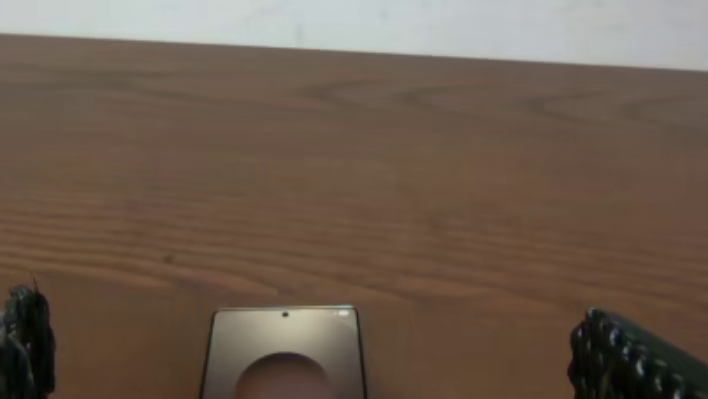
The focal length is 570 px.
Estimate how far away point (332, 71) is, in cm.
57.3
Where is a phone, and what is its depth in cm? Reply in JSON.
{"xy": [281, 394], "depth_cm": 26.8}
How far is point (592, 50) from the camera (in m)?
0.612
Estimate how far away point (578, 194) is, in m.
0.410
